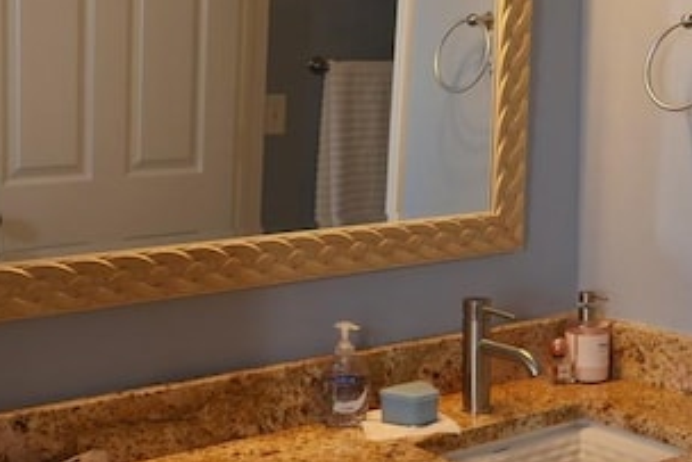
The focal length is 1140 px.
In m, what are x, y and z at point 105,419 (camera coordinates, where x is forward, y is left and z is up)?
(1.55, 0.32, -0.25)

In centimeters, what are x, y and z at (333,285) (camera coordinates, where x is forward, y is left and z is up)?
(179, 2, -9)

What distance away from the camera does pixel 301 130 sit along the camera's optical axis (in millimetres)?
1717

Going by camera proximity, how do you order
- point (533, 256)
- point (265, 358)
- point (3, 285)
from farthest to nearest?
point (533, 256) > point (265, 358) > point (3, 285)

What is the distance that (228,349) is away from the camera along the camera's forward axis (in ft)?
5.54

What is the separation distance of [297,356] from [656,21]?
836mm

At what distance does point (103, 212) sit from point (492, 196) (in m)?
0.72

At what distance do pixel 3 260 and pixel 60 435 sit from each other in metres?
0.24

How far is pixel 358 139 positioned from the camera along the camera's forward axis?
1.79 m

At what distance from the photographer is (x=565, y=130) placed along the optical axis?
2057 mm

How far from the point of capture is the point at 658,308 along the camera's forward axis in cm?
199

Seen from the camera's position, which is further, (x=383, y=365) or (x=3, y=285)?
(x=383, y=365)

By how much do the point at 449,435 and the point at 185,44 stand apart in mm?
695

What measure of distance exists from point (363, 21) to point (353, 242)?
349 millimetres

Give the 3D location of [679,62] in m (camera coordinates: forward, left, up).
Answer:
(1.90, -0.56, 0.29)

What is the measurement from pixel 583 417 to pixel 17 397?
906 mm

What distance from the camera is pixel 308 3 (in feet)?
5.60

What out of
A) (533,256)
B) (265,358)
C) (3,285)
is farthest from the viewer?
(533,256)

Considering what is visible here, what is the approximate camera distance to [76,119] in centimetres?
151

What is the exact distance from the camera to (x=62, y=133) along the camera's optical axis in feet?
4.93

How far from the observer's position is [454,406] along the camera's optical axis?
1.85 m

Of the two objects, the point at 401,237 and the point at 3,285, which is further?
the point at 401,237
